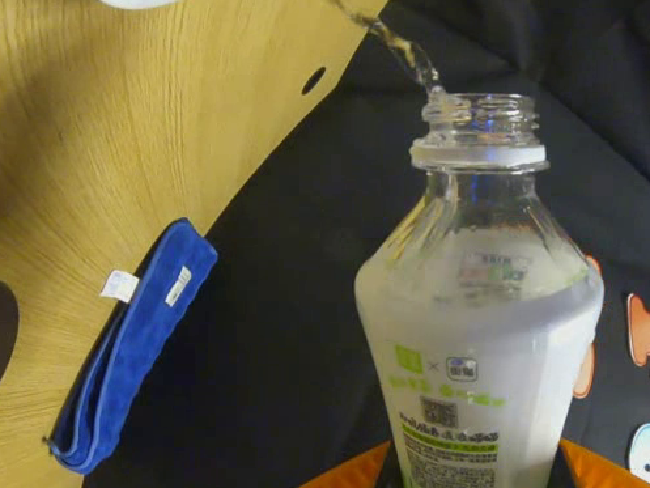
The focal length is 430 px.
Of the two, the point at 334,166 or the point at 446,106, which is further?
the point at 334,166

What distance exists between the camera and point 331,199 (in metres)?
0.62

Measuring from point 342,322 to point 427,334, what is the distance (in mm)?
482

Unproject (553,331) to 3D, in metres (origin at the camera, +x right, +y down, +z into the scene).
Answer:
(0.043, 0.019, 0.069)

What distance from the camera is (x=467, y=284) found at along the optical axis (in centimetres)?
7.7

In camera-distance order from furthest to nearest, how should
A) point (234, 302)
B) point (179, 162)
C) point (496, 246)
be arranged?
point (234, 302)
point (179, 162)
point (496, 246)

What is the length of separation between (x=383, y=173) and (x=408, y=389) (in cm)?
57.9

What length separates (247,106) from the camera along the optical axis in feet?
1.47

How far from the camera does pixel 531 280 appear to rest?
0.07 meters

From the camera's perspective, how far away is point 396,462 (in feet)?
0.40

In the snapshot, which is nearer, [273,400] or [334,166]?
[273,400]

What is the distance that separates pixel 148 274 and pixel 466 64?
66.7cm

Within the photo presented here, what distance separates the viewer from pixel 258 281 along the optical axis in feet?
1.83

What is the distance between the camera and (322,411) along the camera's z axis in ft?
1.60

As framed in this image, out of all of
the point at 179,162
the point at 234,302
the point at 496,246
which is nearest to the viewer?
the point at 496,246

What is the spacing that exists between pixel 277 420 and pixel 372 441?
0.12 metres

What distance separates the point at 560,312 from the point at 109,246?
1.280 feet

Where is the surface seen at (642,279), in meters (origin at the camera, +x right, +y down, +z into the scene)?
(0.632, 0.080, 0.662)

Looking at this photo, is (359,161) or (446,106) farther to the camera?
(359,161)

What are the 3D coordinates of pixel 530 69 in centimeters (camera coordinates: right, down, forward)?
(39.1, -41.9, 71.9)

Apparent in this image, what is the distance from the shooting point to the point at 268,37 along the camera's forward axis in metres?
0.36

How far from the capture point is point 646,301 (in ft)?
2.13

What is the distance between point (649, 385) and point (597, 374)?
0.18m
